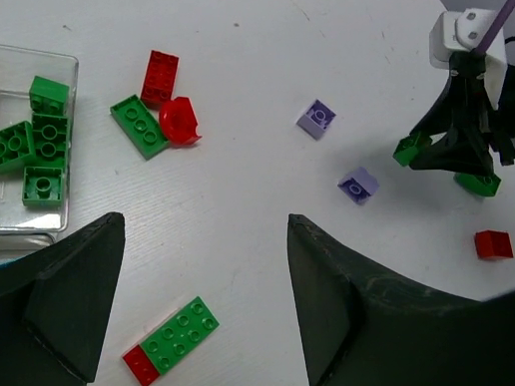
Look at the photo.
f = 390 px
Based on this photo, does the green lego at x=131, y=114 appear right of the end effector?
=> No.
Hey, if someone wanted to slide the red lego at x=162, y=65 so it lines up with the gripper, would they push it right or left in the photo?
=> right
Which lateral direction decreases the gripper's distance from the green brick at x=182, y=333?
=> left
